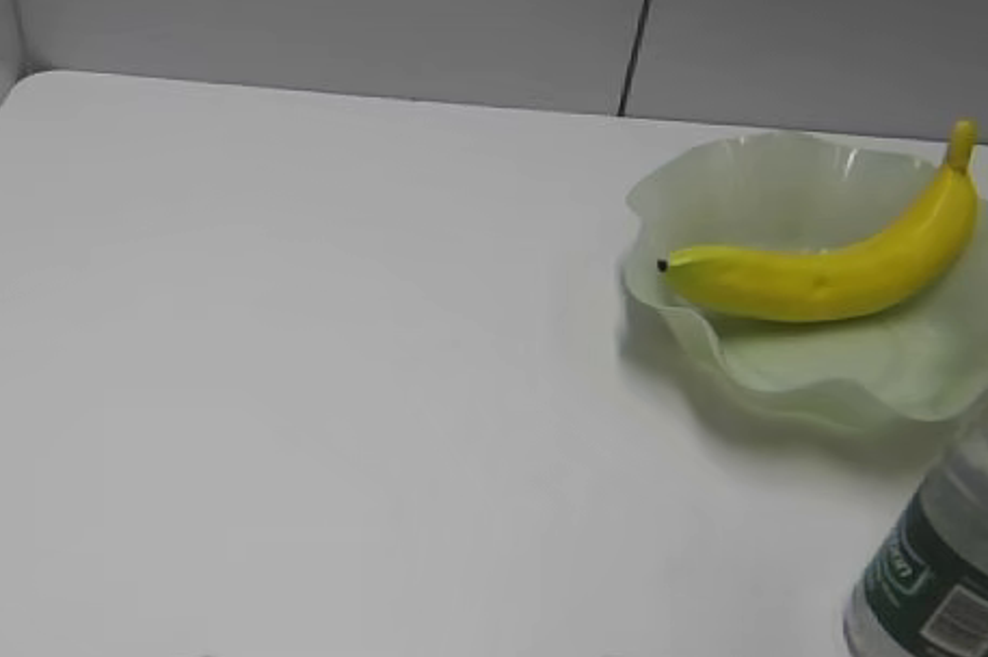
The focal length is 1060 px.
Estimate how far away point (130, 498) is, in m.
0.453
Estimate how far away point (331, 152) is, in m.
0.654
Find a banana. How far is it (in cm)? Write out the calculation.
Location: (863, 277)
Endpoints: (711, 311), (975, 191)
Span in pixels = √((975 - 711)² + (311 - 191)²) = 290 px
Real span ≈ 15.2 cm
Depth = focal length × real span / span in pixels = 1060 × 15.2 / 290 = 55.6 cm
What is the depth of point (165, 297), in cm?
54.9
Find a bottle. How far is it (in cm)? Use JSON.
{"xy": [965, 588], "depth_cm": 35.6}
